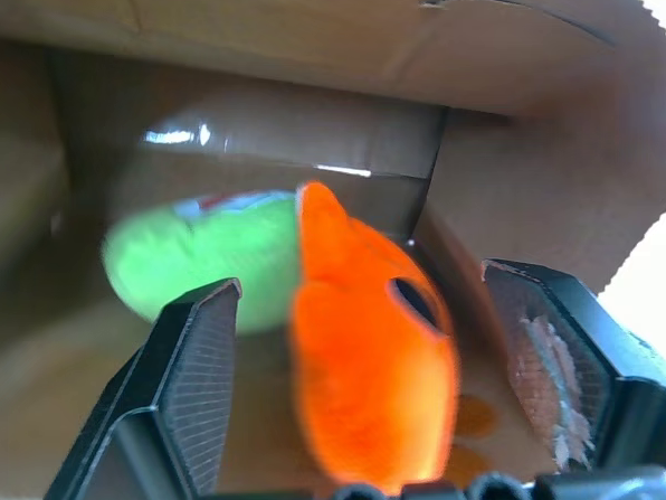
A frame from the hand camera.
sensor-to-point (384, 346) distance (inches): 5.6
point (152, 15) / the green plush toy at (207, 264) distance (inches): 3.6
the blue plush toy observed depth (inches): No blue plush toy visible.
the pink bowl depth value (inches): Pink bowl not visible.
